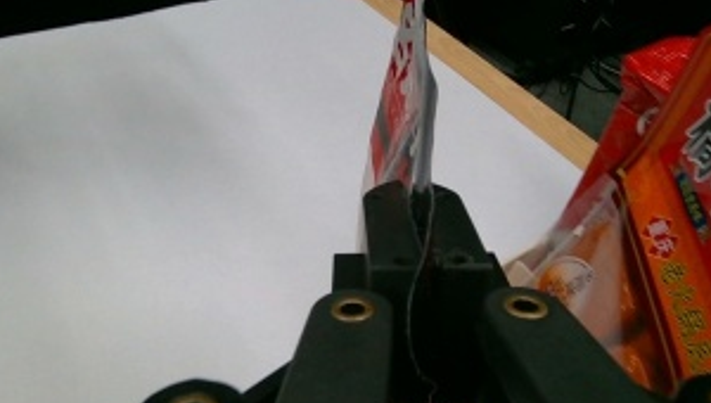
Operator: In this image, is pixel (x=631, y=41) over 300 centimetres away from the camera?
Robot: nope
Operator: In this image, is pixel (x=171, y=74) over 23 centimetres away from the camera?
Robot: yep
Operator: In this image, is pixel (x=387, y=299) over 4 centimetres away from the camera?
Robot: yep
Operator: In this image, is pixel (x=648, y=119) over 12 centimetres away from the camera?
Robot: yep
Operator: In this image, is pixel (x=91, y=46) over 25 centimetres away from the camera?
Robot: yep
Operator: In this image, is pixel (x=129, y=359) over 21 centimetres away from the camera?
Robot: yep
